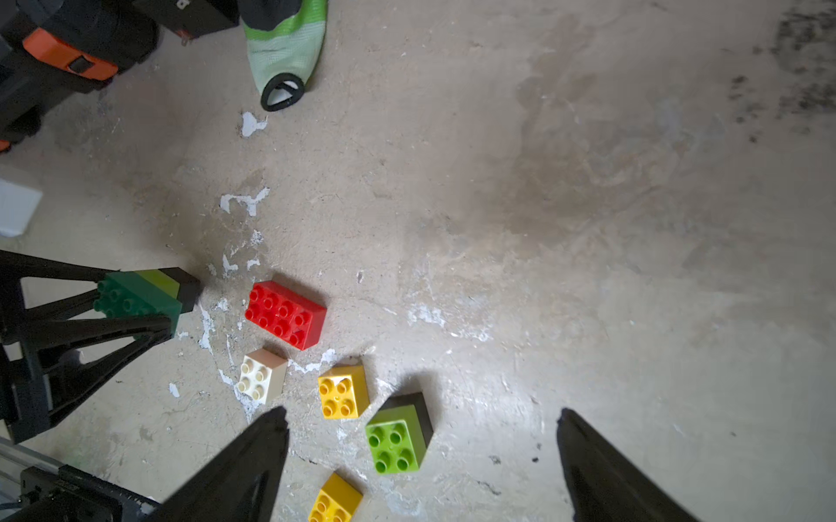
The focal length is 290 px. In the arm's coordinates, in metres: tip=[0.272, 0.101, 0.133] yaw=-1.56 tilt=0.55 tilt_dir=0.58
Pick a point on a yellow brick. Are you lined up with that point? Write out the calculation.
Yellow brick: pixel (344, 394)
Where the gripper would land: (471, 333)
Offset right in the picture ≈ -0.096 m
Offset up in the picture ≈ -0.047 m
Picture right, in the arm's axes = (cos(yaw), sin(yaw)) = (cos(-1.56), sin(-1.56)) = (0.011, -1.000)
Picture up, in the arm's axes = (-sin(yaw), cos(yaw)) = (1.000, 0.011)
Move = offset right × picture right + offset up × picture up = -0.096 × (0.011, -1.000) + (-0.047) × (1.000, 0.011) = (-0.048, 0.095) m
Goal = tip + move = (0.272, 0.101) + (-0.048, 0.095) = (0.224, 0.196) m
Distance to move = √((-0.048)² + 0.095²) = 0.106 m
Lined up (within 0.02 m)? 0.106 ≥ 0.02, so no
